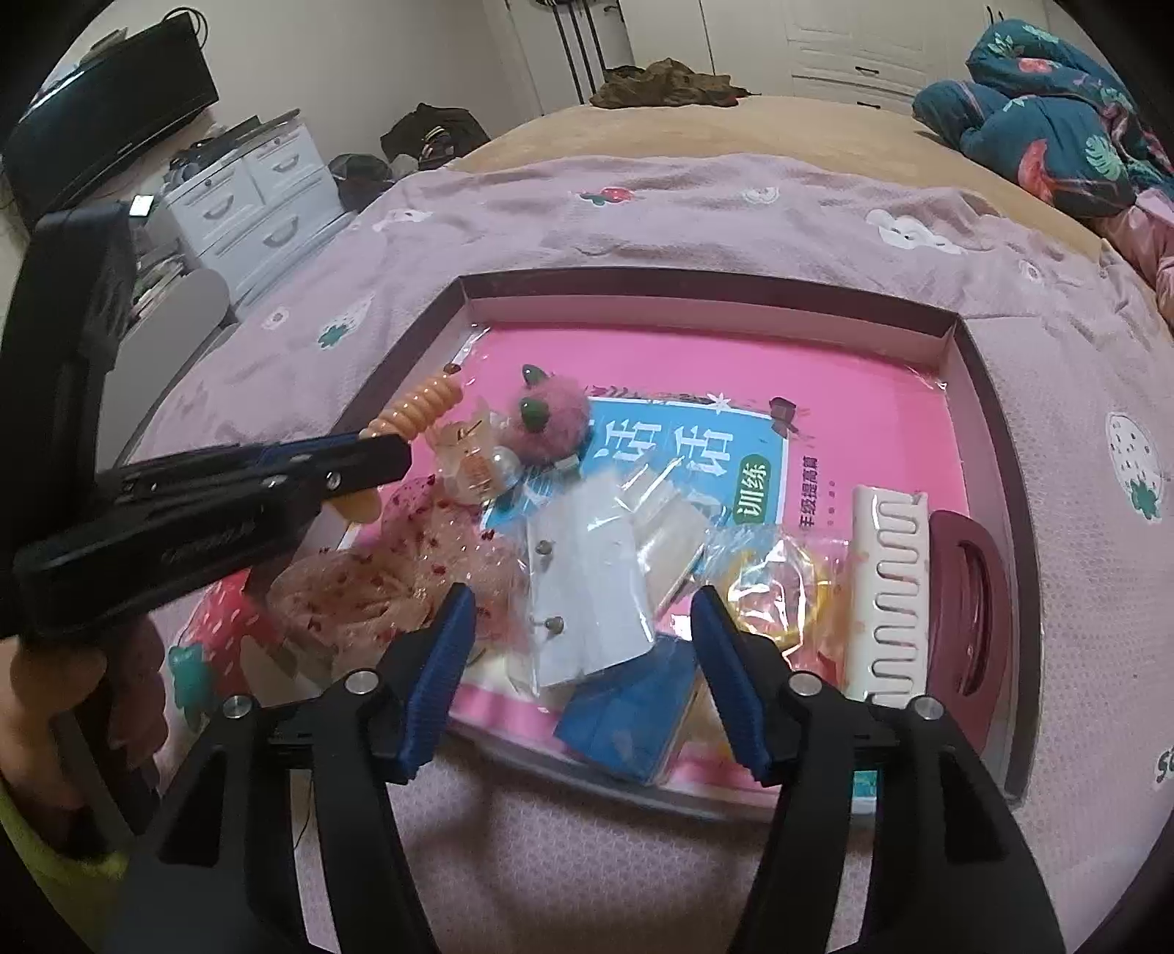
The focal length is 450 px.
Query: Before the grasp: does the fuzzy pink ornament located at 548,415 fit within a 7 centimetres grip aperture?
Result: yes
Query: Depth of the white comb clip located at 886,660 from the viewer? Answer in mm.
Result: approx. 96 millimetres
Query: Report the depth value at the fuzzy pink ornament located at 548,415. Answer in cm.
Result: approx. 18 centimetres
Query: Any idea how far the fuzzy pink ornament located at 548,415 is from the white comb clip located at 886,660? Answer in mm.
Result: approx. 150 millimetres
